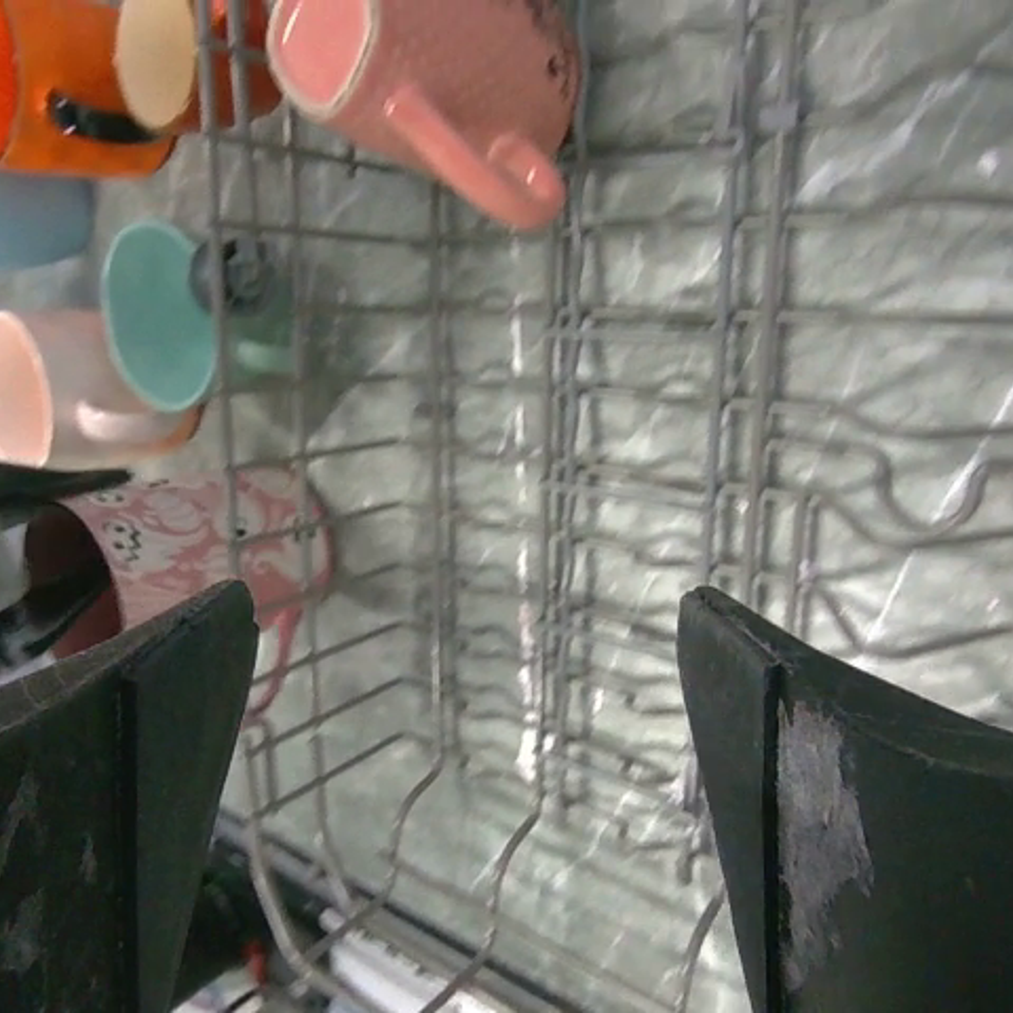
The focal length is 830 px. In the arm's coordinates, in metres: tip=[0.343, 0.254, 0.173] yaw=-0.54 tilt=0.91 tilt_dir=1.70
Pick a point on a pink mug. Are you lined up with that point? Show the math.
Pink mug: pixel (461, 89)
Spot straight below the gripper: (795, 472)
Offset right in the picture ≈ -0.087 m
Offset up in the picture ≈ 0.117 m
Picture right, in the arm's axes = (cos(yaw), sin(yaw)) = (cos(-0.54), sin(-0.54)) = (0.858, -0.514)
Picture up, in the arm's axes = (-sin(yaw), cos(yaw)) = (0.514, 0.858)
Move = offset right × picture right + offset up × picture up = -0.087 × (0.858, -0.514) + 0.117 × (0.514, 0.858) = (-0.015, 0.145) m
Target = tip + move = (0.343, 0.254) + (-0.015, 0.145) = (0.328, 0.399) m
Length of the move = √((-0.015)² + 0.145²) = 0.146 m
Lined up (within 0.02 m)? 0.146 ≥ 0.02, so no
